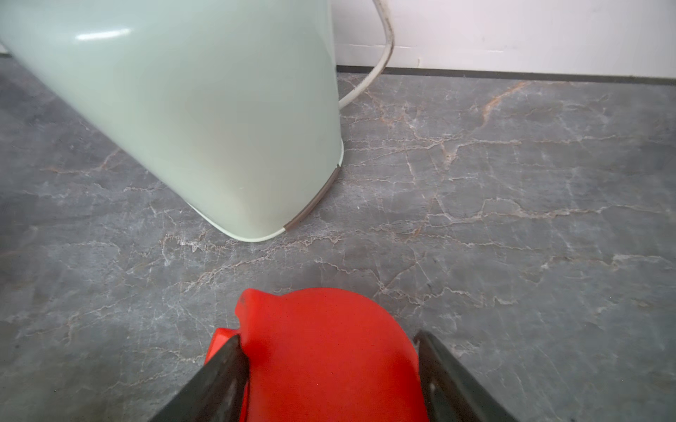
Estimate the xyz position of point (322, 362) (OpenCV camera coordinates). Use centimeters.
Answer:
(-0.3, 5.0, 8.3)

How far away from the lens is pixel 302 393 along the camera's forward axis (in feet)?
0.252

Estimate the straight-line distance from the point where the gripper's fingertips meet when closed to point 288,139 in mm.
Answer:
100

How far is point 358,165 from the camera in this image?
233mm

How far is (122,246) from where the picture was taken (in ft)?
0.717

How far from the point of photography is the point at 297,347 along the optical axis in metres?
0.085

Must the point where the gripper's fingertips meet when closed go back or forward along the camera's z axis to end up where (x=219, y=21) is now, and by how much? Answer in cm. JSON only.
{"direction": "back", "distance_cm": 1.7}

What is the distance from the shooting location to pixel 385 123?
250mm

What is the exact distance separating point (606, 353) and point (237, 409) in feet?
0.742

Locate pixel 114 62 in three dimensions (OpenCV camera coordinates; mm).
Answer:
(-65, -41, 71)

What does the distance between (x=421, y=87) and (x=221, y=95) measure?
243 mm

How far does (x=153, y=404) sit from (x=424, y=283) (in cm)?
21.0

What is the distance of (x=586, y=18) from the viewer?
0.763 ft

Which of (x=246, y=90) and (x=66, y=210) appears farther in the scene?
(x=66, y=210)

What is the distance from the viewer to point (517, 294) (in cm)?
17.3

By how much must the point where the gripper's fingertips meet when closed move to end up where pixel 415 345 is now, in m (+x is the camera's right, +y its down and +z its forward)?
(0.058, 0.037, 0.069)

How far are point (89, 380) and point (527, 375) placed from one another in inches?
12.13

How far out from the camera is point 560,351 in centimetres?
15.7

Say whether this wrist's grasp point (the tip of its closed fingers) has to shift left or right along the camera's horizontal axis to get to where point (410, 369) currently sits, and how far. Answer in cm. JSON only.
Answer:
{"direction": "right", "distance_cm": 2.8}

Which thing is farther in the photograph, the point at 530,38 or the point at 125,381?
the point at 530,38

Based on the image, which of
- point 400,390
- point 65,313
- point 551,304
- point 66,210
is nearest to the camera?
point 400,390

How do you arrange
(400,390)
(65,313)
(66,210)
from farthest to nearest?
(66,210) > (65,313) > (400,390)

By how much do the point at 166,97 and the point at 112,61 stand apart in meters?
0.015

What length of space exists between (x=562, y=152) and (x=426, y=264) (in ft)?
0.550

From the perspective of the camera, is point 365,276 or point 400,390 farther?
point 365,276

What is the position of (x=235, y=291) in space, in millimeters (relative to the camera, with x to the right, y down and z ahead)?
(-77, 62, 192)

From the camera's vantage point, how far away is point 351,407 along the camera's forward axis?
0.075 metres
